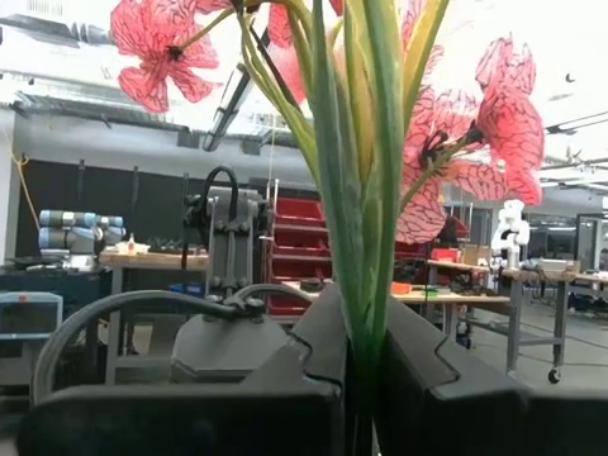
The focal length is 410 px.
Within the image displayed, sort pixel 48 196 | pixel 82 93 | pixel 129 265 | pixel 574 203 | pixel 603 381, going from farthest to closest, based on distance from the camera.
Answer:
pixel 574 203 > pixel 82 93 > pixel 48 196 > pixel 603 381 > pixel 129 265

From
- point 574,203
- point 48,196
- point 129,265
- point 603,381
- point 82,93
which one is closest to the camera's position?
point 129,265

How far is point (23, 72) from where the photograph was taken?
4.210 m

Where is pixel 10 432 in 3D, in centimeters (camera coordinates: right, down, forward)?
(-149.6, 104.4, 209.5)

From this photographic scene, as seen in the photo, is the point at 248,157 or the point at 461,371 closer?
the point at 461,371

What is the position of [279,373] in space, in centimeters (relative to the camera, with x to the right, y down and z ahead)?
(-0.4, 2.2, 6.1)

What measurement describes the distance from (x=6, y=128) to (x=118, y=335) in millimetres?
3718

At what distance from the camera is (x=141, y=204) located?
4040 mm

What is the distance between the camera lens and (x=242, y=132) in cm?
480.1

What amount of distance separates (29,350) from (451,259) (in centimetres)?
357.1

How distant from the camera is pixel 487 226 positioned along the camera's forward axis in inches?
183.91

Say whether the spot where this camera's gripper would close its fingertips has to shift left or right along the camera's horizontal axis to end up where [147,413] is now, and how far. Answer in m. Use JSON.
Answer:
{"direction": "left", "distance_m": 0.027}

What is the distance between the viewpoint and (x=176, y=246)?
275.1 cm

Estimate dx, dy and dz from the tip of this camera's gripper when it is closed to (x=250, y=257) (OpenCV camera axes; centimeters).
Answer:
(-6.5, 1.0, 28.7)

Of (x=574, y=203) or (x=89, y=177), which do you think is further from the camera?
(x=574, y=203)

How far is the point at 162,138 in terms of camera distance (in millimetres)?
4750

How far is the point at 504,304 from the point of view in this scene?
3334 mm

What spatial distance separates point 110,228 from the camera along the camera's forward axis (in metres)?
2.750

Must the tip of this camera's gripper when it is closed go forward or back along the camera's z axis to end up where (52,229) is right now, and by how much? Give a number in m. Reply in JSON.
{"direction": "forward", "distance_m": 2.039}

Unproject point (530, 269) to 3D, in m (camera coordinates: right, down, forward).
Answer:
(1.902, 0.346, 3.367)

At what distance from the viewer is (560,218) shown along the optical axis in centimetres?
504.4

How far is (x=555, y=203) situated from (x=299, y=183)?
325.1 centimetres

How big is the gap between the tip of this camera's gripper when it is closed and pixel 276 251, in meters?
4.284

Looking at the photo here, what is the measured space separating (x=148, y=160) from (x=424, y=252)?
3269 mm

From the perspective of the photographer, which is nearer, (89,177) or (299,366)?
(299,366)

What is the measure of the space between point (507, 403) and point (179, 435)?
0.031 meters

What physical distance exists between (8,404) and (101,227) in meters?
1.038
